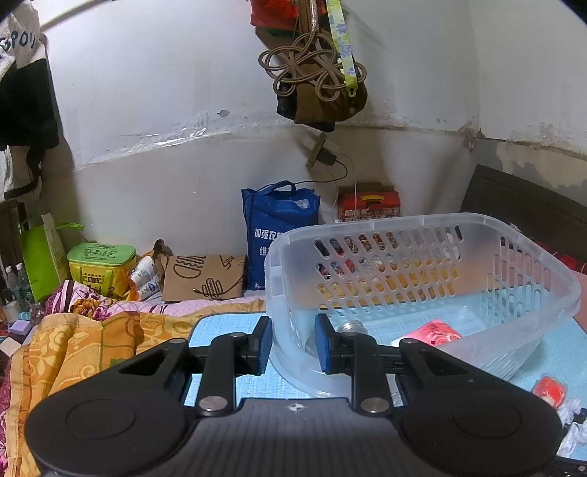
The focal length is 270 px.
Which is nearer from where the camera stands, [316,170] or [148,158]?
[148,158]

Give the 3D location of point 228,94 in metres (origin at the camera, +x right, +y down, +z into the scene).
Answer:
(-0.220, -0.571, 0.795)

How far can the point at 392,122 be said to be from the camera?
3.116ft

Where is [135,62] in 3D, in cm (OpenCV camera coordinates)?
(-55.5, -70.0, 64.8)

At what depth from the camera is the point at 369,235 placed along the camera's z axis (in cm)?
27.8

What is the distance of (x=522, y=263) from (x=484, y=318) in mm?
88

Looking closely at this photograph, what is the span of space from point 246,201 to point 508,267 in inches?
32.07

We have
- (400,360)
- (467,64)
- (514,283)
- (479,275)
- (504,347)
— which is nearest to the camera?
(400,360)

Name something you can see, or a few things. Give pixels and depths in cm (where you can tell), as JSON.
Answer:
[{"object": "red box", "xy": [369, 201], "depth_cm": 103.9}, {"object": "clear plastic basket", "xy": [513, 264]}, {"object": "orange blanket", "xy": [73, 341], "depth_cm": 57.4}, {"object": "blue bag", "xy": [275, 227]}, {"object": "green tin", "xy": [100, 262], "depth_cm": 79.8}, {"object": "paper bag", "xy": [203, 277], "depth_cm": 96.4}]

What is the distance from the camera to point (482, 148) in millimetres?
1024

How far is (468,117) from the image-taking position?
985 mm

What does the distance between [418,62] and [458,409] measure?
50.47 inches

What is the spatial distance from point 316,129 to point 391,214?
47.5cm

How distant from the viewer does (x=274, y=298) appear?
0.188m

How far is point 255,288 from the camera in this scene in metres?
0.989

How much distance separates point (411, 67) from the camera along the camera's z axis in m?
0.849

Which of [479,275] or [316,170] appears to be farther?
[316,170]

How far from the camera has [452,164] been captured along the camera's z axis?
1080 mm
